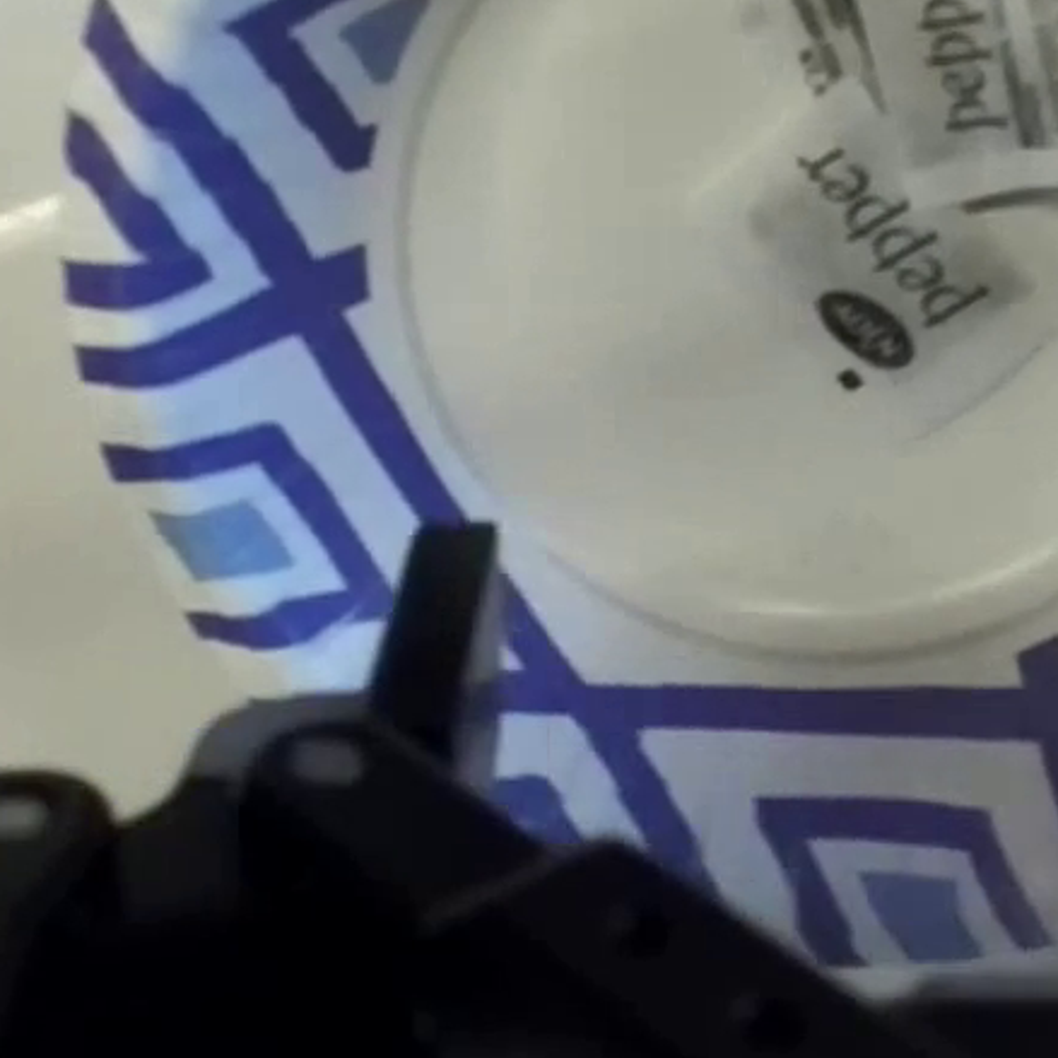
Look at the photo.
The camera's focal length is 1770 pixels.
(1) Find the true width of the white printed packet at column 885, row 271. (in mm) Roughly is fine.
Solution: 20 millimetres.
(2) What's the overall length of the white printed packet at column 885, row 271? (in mm) Roughly is fine.
Solution: 39 millimetres.
(3) Next, the distance between the patterned white plate at column 962, row 680 and the white printed packet at column 885, row 271. (in mm) Roughly is fine.
Solution: 50 millimetres.
(4) I'd like the distance from the camera to the patterned white plate. (in mm) Roughly is fine.
Solution: 209 millimetres.
(5) What distance separates the white printed packet at column 885, row 271 from the camera? (in mm) Roughly is fine.
Solution: 199 millimetres.
